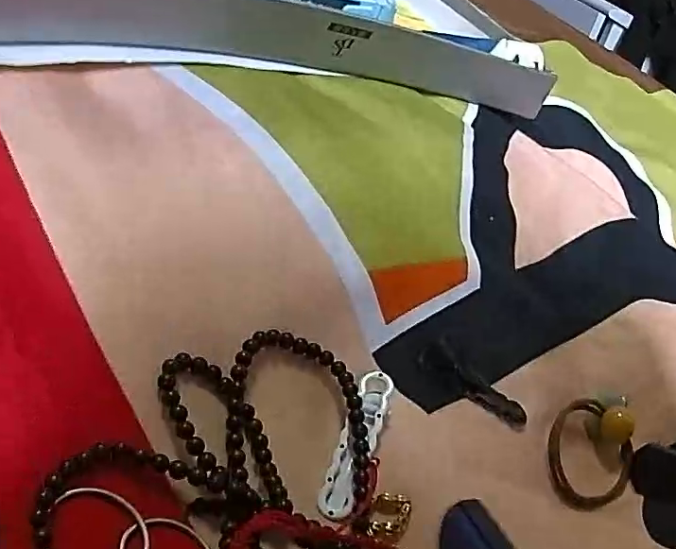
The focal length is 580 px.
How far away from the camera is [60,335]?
6.43 inches

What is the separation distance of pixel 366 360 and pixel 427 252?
59 millimetres

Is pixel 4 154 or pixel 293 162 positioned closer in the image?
pixel 4 154

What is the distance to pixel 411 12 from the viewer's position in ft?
1.458

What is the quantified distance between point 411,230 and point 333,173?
0.042m

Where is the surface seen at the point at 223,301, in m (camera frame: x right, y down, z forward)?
(-0.041, 0.010, 0.204)

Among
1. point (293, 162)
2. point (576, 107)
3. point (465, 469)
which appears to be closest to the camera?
point (465, 469)

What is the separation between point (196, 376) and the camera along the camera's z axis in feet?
0.606

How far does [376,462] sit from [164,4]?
19.6 cm

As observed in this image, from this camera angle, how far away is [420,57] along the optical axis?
0.945 feet

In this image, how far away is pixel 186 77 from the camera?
238 millimetres

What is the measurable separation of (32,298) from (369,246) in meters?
0.137

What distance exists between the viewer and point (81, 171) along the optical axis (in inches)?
7.73

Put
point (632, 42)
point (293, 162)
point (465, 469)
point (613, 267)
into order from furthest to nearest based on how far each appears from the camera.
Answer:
1. point (632, 42)
2. point (613, 267)
3. point (293, 162)
4. point (465, 469)

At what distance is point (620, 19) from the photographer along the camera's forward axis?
2.779 ft

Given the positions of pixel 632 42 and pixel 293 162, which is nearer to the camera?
pixel 293 162

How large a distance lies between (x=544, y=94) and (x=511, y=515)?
0.851 feet

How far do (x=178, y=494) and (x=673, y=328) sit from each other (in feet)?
1.014

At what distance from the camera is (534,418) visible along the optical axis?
0.246 metres

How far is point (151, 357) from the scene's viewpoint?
0.179 m

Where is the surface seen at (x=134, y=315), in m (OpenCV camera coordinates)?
(-0.067, 0.013, 0.183)

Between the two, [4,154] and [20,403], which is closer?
[20,403]

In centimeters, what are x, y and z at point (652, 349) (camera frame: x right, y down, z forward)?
(18.8, 3.7, 30.5)
